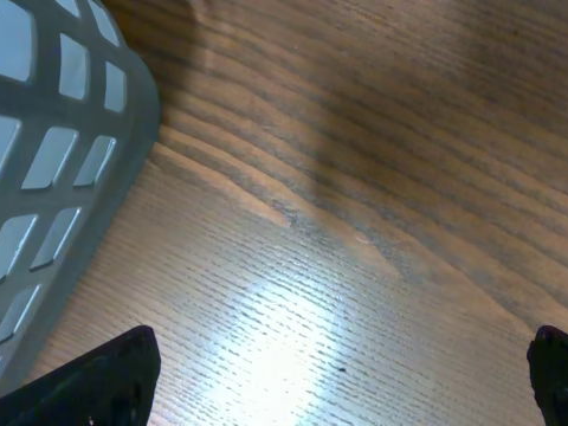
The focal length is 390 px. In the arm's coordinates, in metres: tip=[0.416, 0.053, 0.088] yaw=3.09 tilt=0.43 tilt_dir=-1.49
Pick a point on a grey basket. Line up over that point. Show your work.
Grey basket: at (59, 96)
Where the gripper would land: (351, 274)
Error right in the picture ≈ -0.091 m
Error up in the picture ≈ 0.069 m
Picture right, in the arm's axes = (cos(yaw), sin(yaw)) = (cos(3.09), sin(3.09)) = (-0.999, 0.052)
Picture up, in the arm's axes = (-sin(yaw), cos(yaw)) = (-0.052, -0.999)
Move = error right · picture right + error up · picture up = -0.091 · (-0.999, 0.052) + 0.069 · (-0.052, -0.999) = (0.087, -0.074) m
Target = tip + move = (0.416, 0.053) + (0.087, -0.074) = (0.503, -0.021) m
Distance to move = √(0.087² + (-0.074)²) = 0.114 m
Lined up to begin with (within 0.02 m)? 0.114 ≥ 0.02, so no
